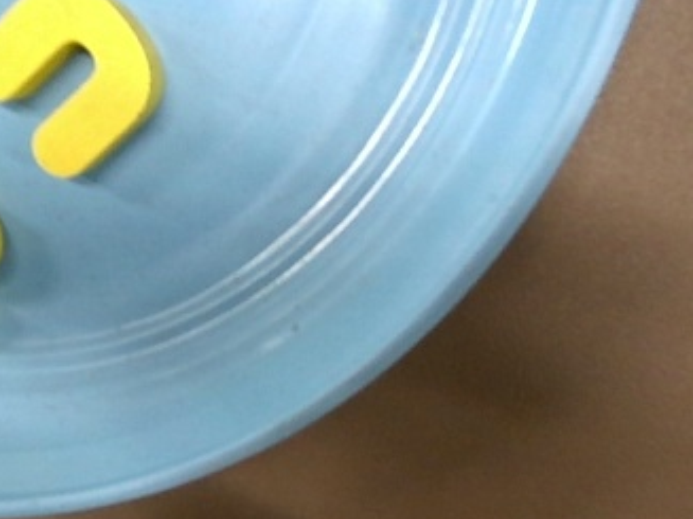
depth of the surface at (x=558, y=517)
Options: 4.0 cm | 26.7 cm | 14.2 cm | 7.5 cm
14.2 cm

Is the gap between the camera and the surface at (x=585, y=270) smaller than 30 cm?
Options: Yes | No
Yes

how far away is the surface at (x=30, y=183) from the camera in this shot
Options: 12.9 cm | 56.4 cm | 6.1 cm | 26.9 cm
12.9 cm

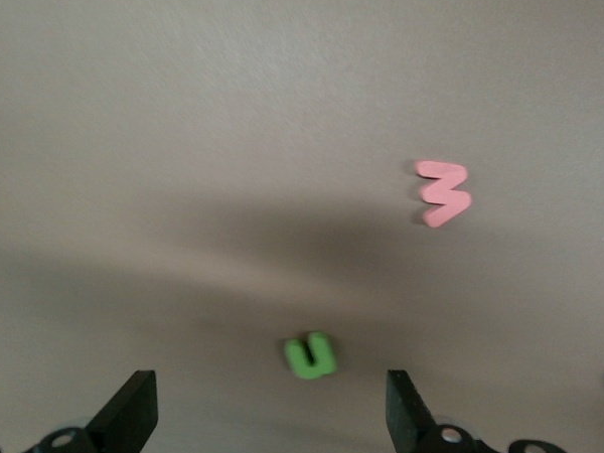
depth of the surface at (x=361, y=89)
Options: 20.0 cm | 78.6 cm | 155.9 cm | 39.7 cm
20.0 cm

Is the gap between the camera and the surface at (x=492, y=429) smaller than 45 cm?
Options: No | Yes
Yes

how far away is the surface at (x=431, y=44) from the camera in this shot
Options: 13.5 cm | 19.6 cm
19.6 cm

